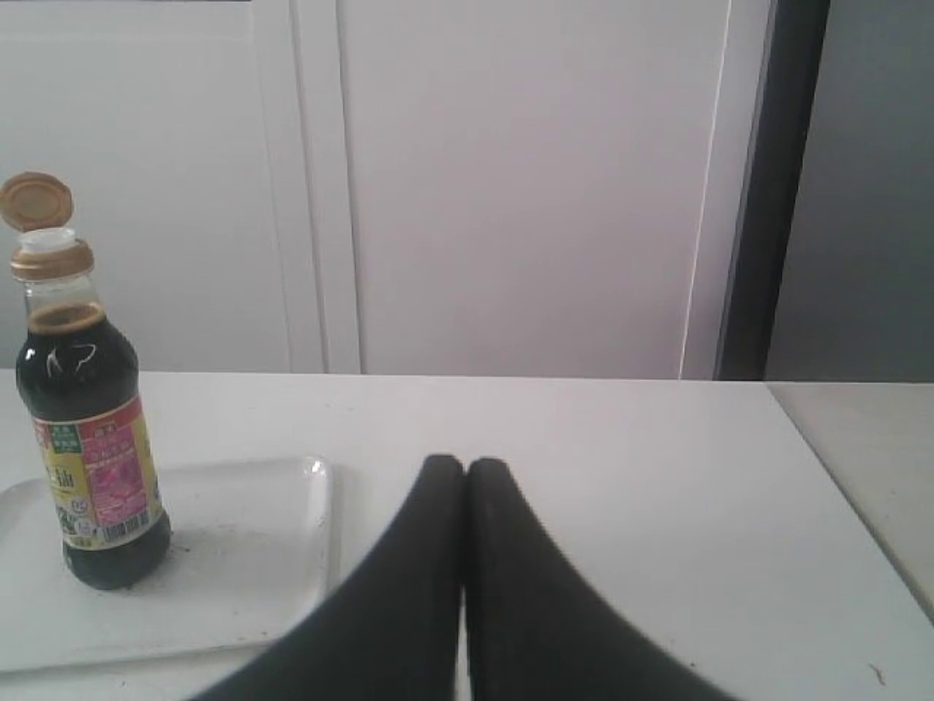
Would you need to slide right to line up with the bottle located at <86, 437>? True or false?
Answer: false
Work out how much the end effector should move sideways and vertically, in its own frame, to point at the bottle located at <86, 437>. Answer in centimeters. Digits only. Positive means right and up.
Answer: -22.1, -14.3
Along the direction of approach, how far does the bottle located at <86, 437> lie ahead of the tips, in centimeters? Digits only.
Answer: 28.1
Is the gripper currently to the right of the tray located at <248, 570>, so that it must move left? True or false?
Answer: true
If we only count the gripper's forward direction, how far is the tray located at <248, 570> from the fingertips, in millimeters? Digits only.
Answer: 304
